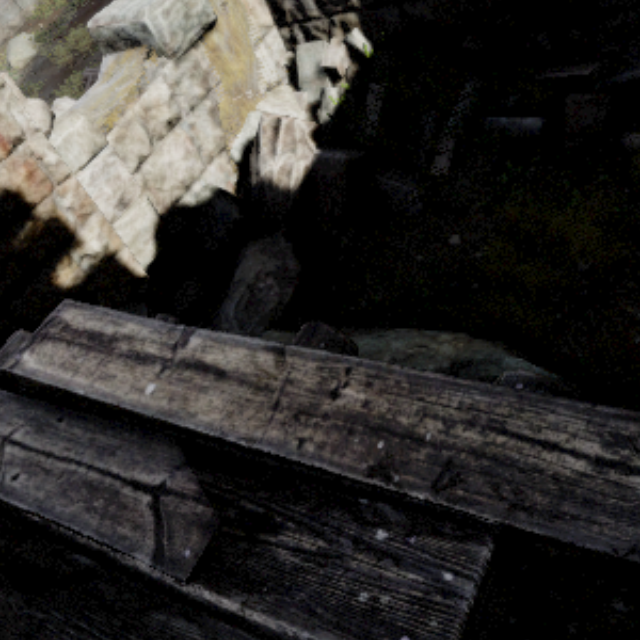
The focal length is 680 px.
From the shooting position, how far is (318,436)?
6.36ft

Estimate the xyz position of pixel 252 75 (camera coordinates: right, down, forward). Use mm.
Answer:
(-656, -2446, 6806)

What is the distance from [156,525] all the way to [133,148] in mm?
4272

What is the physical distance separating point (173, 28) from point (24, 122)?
76.6 inches

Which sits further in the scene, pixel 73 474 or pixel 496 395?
pixel 73 474

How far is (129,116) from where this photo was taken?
18.3 ft

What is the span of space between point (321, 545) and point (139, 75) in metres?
4.98

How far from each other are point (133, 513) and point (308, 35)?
614cm

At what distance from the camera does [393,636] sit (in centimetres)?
152

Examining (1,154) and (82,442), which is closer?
(82,442)

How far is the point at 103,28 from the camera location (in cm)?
589

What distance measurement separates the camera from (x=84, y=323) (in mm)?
2701

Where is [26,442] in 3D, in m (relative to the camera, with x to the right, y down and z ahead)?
(-1.02, 0.43, 2.47)

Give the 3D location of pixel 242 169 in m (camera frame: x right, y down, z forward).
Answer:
(-0.75, -1.48, 6.73)

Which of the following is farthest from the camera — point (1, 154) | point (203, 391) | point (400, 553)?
point (1, 154)

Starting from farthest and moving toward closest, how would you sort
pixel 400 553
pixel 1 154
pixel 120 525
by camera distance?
1. pixel 1 154
2. pixel 120 525
3. pixel 400 553

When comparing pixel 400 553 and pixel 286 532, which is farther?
pixel 286 532

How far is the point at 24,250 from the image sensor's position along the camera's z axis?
177 inches

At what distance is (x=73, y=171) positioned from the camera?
493 cm

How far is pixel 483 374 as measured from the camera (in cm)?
419

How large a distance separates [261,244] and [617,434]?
4581mm

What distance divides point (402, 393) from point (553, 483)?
0.49 m

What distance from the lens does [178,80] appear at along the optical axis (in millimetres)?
5989
